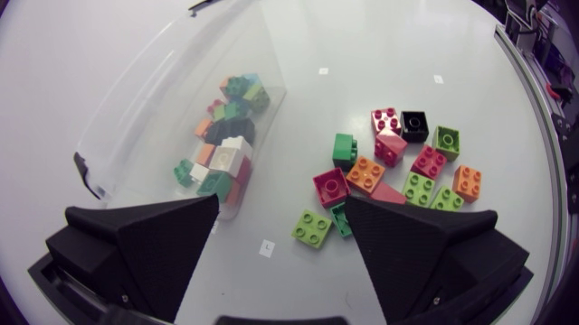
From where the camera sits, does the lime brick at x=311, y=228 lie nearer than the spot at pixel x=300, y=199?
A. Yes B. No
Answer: A. Yes
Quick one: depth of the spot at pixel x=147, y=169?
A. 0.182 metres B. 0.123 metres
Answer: B. 0.123 metres
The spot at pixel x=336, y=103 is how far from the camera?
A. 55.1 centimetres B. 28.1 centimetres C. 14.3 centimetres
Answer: B. 28.1 centimetres
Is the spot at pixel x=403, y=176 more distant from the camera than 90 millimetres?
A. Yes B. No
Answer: A. Yes
